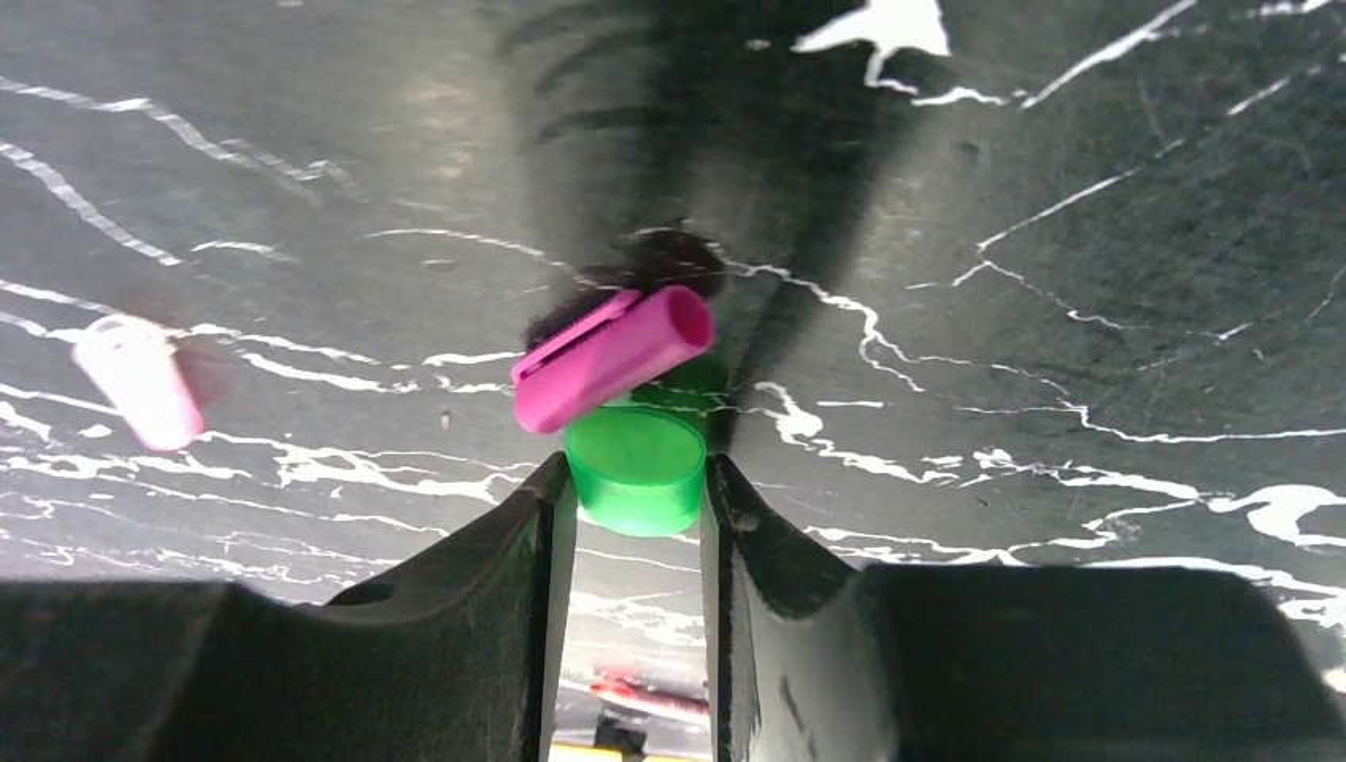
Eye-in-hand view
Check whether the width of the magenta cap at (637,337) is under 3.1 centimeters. Yep
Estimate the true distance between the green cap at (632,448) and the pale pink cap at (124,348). ~10.1 centimeters
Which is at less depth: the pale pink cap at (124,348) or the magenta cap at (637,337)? The magenta cap
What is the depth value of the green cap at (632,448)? ~13.3 centimeters
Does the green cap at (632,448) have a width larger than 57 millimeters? Nope
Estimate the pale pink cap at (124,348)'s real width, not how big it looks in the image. ~1.4 centimeters
